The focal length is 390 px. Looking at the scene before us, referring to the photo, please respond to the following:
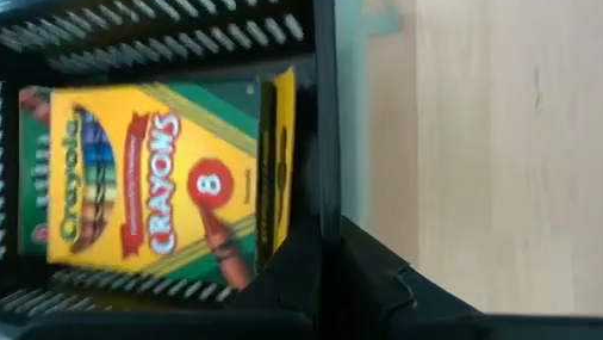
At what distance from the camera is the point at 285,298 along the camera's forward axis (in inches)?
2.43

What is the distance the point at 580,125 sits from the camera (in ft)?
0.804

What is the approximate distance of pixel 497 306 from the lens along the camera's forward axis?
26.6cm

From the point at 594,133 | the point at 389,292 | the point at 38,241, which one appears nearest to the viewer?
the point at 389,292

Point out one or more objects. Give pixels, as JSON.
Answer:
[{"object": "crayon box", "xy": [160, 181]}, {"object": "black slotted basket", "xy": [129, 31]}]

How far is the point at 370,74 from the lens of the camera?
11.38 inches

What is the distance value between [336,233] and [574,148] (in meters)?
0.228

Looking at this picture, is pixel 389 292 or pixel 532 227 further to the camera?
pixel 532 227

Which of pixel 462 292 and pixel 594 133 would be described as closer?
pixel 594 133

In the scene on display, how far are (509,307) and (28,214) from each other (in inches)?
11.78

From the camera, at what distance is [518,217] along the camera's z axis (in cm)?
25.9

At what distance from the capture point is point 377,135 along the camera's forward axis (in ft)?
0.948

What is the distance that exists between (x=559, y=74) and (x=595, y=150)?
5.2cm

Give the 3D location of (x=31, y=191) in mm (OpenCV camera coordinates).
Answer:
(-143, 11, 197)

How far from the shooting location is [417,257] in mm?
282

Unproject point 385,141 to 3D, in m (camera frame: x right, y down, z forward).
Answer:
(0.062, -0.021, 0.287)

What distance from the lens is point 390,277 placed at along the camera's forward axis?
0.231ft
